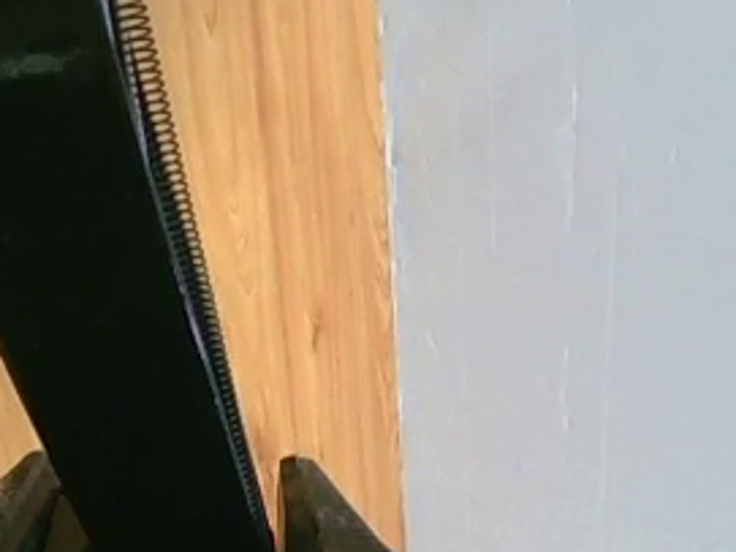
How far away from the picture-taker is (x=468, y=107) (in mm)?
486

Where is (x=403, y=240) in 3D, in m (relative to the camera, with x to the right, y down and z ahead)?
(0.016, -0.016, 0.523)

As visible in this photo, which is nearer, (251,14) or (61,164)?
(61,164)

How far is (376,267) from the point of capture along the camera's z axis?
0.511 meters

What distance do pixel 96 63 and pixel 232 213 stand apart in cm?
28.5

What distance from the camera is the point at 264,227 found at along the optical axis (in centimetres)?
39.5

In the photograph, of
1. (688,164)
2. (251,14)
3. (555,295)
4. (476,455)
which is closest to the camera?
(251,14)

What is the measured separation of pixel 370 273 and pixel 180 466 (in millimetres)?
401

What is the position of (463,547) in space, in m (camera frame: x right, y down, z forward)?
(0.050, 0.147, 0.574)

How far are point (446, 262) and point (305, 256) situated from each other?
0.106 m

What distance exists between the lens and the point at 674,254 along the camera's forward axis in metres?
0.473

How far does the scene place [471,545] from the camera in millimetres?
571

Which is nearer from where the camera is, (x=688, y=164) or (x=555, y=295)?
(x=688, y=164)

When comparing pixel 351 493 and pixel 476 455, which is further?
pixel 476 455

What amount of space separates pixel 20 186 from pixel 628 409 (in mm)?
447

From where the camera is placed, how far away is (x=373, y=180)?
0.498m

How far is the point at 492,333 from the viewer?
1.707 feet

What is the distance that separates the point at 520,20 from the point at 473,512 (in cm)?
25.1

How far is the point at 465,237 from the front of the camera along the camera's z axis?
0.509 m

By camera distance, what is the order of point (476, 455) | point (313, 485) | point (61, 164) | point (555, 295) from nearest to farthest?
point (61, 164) < point (313, 485) < point (555, 295) < point (476, 455)

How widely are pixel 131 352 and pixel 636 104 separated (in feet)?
1.279

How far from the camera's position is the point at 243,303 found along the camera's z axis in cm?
38.5

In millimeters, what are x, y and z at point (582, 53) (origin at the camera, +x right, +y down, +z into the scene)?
(87, -91, 459)
